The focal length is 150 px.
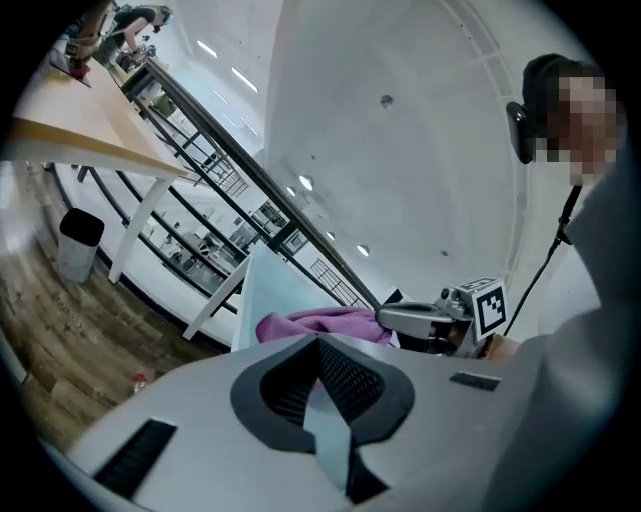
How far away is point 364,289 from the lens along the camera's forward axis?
122.9 centimetres

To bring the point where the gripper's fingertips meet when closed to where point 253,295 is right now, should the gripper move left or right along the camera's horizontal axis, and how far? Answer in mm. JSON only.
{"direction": "left", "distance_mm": 149}

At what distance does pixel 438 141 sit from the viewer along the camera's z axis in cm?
166.8

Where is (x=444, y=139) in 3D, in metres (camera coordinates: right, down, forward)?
(1.872, -1.753, 1.573)

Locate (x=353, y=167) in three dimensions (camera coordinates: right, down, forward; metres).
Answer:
(0.788, -2.133, 3.358)

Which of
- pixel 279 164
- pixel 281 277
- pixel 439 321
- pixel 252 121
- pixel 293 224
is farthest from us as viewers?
pixel 279 164

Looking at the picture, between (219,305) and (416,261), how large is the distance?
4709 millimetres

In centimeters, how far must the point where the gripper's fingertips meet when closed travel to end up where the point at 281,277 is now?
48.5

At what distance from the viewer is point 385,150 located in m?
2.477

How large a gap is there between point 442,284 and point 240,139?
7396 mm

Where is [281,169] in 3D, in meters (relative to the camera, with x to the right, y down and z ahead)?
(-1.421, -3.129, 5.035)

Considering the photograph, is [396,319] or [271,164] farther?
[271,164]

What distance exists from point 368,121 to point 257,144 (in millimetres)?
3539

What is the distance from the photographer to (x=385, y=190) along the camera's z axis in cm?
325.7

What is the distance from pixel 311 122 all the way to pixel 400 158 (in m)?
1.998

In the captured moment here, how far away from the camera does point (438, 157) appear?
1.866 meters

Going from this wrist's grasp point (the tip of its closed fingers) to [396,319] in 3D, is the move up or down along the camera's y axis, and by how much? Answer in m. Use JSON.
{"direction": "down", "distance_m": 0.040}

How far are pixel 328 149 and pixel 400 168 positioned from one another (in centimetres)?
179.4

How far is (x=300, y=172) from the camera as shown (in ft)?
15.481

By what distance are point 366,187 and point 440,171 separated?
73.02 inches

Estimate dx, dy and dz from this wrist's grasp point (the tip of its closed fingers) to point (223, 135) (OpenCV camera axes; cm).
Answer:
(-48.7, -64.5, 44.7)

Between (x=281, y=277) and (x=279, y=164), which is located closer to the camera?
(x=281, y=277)

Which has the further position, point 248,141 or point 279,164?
point 279,164

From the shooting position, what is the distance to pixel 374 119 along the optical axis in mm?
2047

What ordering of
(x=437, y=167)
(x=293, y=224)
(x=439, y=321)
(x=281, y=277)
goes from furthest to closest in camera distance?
(x=437, y=167), (x=293, y=224), (x=281, y=277), (x=439, y=321)

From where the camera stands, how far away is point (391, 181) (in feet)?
9.732

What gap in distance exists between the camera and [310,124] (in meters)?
2.723
